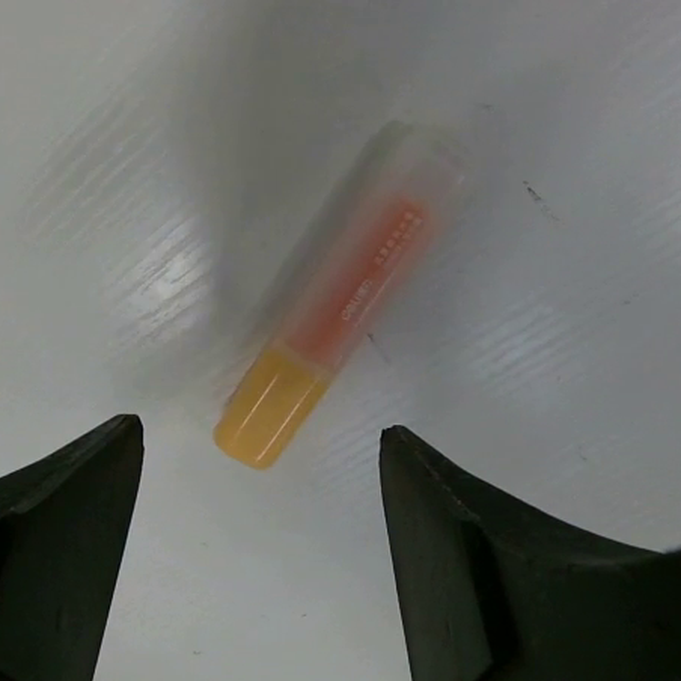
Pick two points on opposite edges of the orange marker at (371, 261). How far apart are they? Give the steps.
Actual span ≈ 12.1 cm
Endpoints: (243, 462), (449, 141)
Apparent span = √((449 − 243)² + (462 − 141)²) = 381 px
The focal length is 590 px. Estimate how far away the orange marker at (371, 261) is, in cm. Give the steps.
Depth = focal length × actual span / apparent span = 590 × 12.1 / 381 = 18.7 cm
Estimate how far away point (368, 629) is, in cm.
25.8
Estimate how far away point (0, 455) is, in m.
0.23
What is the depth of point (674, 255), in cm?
17.9
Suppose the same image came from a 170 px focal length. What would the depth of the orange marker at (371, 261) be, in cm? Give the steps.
Depth = focal length × actual span / apparent span = 170 × 12.1 / 381 = 5.4 cm
